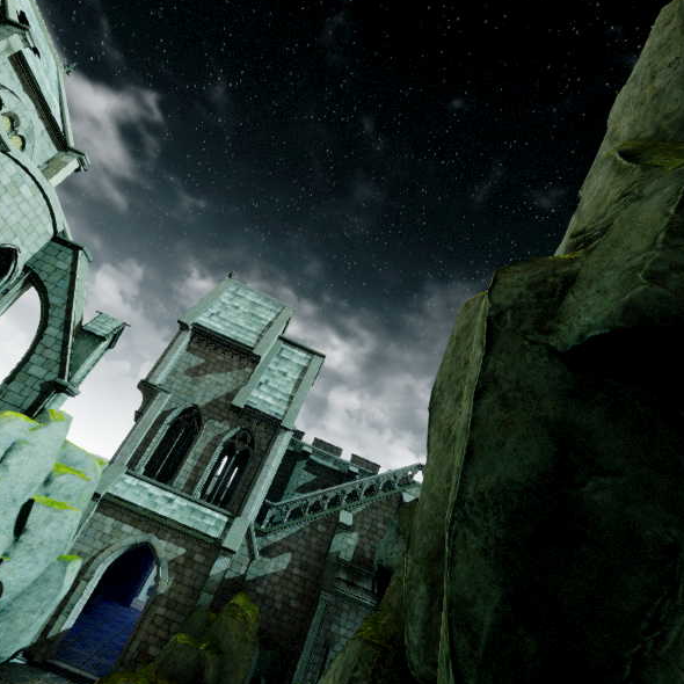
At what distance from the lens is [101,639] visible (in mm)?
18734

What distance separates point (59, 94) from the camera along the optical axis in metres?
21.7

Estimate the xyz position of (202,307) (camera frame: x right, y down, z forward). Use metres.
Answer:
(-8.94, -2.18, 23.88)

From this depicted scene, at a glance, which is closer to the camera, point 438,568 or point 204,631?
point 438,568

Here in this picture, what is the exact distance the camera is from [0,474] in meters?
12.8

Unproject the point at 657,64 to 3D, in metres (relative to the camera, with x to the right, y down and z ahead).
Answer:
(4.81, -4.22, 5.64)

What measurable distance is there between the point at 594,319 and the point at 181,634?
17.6 meters

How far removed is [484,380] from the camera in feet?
12.8

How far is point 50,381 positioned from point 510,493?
17.8 metres

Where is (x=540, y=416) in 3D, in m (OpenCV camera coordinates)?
(1.83, 0.69, 3.39)

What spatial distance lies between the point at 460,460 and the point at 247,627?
16.2 meters

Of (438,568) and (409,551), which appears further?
(409,551)

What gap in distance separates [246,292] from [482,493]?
2546 cm

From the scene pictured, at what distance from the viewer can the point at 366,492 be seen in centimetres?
2419

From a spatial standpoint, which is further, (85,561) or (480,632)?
(85,561)

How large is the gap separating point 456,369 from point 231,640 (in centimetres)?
1536

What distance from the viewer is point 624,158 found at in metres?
4.42

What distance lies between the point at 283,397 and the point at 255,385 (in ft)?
5.99

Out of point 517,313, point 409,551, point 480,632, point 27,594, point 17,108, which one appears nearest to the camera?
point 480,632

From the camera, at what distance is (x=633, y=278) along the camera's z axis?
10.4 ft

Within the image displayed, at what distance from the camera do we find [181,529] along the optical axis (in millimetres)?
17697

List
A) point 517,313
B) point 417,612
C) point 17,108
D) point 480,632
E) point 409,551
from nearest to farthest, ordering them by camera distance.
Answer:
1. point 480,632
2. point 517,313
3. point 417,612
4. point 409,551
5. point 17,108

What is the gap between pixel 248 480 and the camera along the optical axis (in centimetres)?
2008
